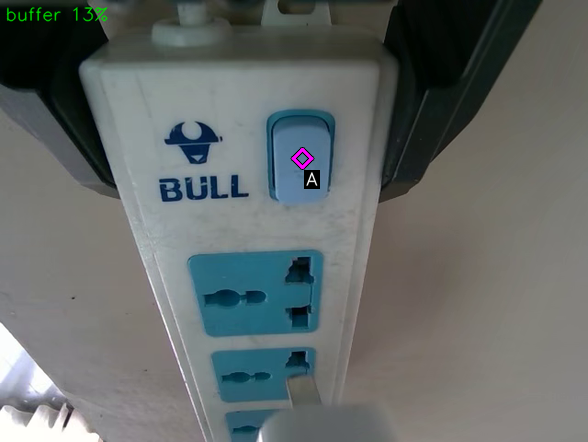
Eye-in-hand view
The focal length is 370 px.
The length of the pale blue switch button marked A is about 0.7 in.
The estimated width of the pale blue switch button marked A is 0.4 in.
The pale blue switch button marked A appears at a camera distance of 2.7 in.
